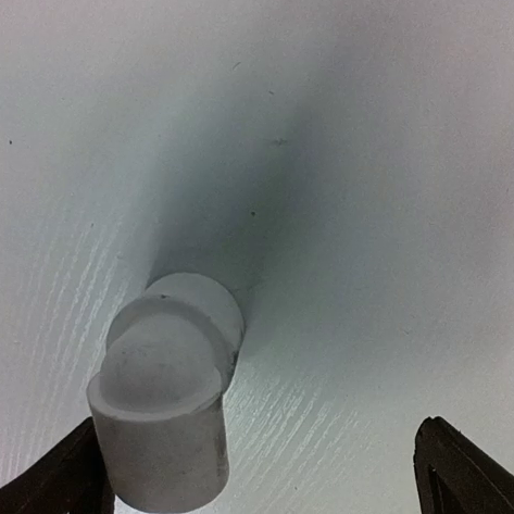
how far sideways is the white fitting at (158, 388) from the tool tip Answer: It's 2.7 centimetres left.
